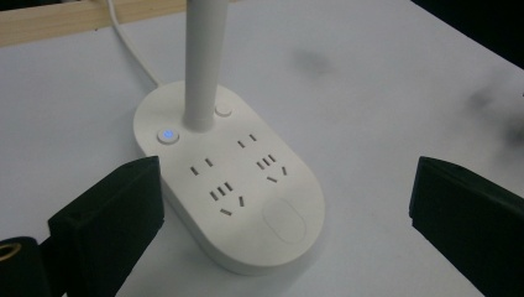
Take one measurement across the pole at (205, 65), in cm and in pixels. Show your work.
True size ≈ 2.1 cm
Edges: (185, 65), (219, 66)
Size in pixels = sqrt((219 - 185)^2 + (66 - 65)^2) = 34 px
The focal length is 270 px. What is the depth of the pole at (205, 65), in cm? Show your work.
Distance = focal length * true size / size in pixels = 270 * 2.1 / 34 = 16.7 cm
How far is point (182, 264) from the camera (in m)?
0.187
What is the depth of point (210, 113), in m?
0.203
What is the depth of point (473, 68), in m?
0.452
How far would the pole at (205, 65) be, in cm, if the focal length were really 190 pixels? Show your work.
Distance = focal length * true size / size in pixels = 190 * 2.1 / 34 = 11.7 cm
